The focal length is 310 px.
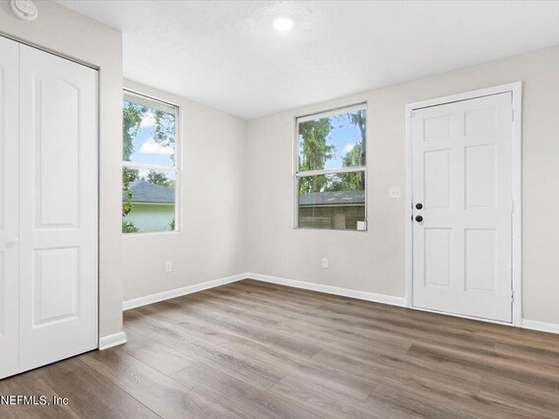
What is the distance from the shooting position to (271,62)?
10.1 ft

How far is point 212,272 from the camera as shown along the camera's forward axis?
14.5 ft

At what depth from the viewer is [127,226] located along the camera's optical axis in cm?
350

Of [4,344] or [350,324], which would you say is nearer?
[4,344]

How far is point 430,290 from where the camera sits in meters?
3.38

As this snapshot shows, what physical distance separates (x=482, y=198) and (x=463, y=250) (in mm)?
550

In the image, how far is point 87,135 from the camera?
2.34 meters

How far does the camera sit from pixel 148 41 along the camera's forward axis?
106 inches

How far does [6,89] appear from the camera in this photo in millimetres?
1953

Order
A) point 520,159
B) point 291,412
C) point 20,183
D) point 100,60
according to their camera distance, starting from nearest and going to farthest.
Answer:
point 291,412
point 20,183
point 100,60
point 520,159

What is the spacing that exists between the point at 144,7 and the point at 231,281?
11.6 feet

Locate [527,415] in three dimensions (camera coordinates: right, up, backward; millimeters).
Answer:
(1295, -1079, -1650)

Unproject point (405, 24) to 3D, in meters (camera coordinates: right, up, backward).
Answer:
(0.99, 1.45, -2.45)

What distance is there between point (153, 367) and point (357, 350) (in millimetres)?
1488

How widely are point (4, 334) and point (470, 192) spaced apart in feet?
13.0

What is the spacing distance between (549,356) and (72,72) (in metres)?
4.07

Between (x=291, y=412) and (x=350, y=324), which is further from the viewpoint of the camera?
(x=350, y=324)

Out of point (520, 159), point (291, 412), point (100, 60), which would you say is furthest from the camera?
point (520, 159)

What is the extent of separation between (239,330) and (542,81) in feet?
11.6

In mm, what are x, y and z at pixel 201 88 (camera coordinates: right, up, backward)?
(-931, 1446, -3703)

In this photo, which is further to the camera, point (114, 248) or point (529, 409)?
point (114, 248)

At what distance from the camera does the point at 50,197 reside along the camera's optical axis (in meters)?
2.16

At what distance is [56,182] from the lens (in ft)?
7.16
